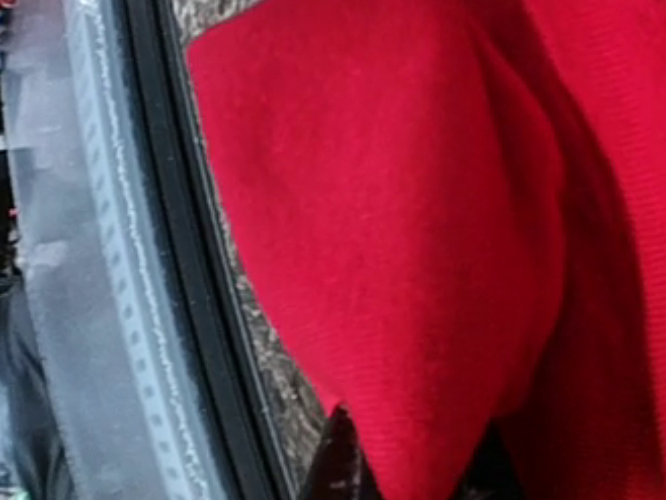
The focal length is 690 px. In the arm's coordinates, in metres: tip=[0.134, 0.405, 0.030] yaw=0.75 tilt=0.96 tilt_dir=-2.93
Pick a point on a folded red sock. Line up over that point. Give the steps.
Folded red sock: pixel (527, 252)
Going straight down, the gripper lands at: (527, 392)
Offset right in the image ≈ 0.010 m
Offset up in the image ≈ 0.024 m
Image right, in the arm's axes = (cos(yaw), sin(yaw)) = (cos(0.75), sin(0.75)) = (0.732, 0.682)
Image up, in the arm's axes = (-sin(yaw), cos(yaw)) = (-0.682, 0.732)
Move = offset right × image right + offset up × image up = 0.010 × (0.732, 0.682) + 0.024 × (-0.682, 0.732) = (-0.009, 0.024) m
New position = tip + move = (0.134, 0.405) + (-0.009, 0.024) = (0.125, 0.429) m
Length of the move = √((-0.009)² + 0.024²) = 0.026 m
Already lined up (within 0.02 m)? 0.026 ≥ 0.02, so no
